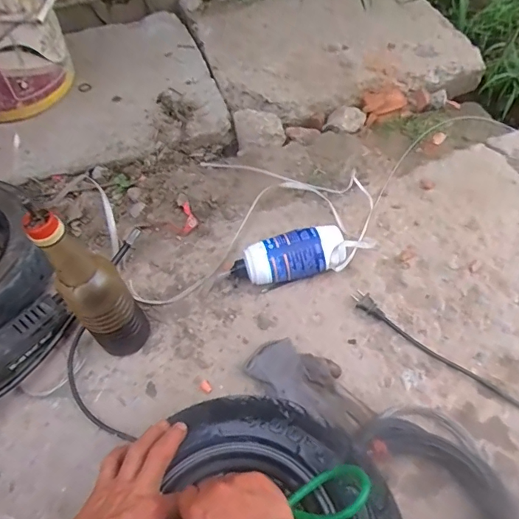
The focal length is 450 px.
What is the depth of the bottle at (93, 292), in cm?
56.7
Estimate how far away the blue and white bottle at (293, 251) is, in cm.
72.2
